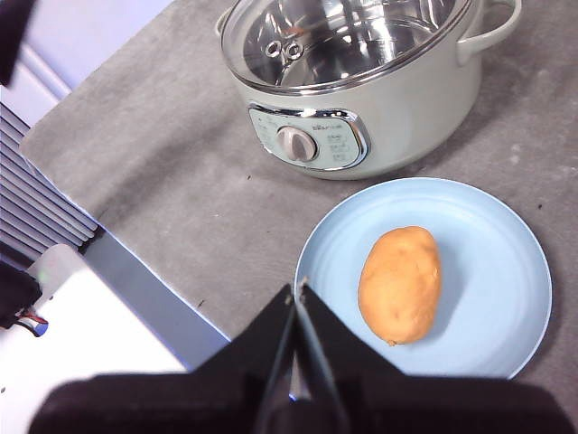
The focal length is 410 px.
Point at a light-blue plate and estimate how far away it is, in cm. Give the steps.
Position in the image: (492, 316)
Endpoints: (342, 201), (535, 351)
Size in pixels = √((535 − 342)² + (351 − 201)²) = 244 px
True size ≈ 19.8 cm
Depth = focal length × true size / size in pixels = 410 × 19.8 / 244 = 33.3 cm
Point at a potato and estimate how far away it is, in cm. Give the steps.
Position in the image: (400, 282)
Endpoints: (396, 229), (402, 342)
Size in pixels = √((402 − 396)² + (342 − 229)²) = 113 px
True size ≈ 8.7 cm
Depth = focal length × true size / size in pixels = 410 × 8.7 / 113 = 31.6 cm
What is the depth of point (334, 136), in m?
0.353
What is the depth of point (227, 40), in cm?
41.6
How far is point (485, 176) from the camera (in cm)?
39.0
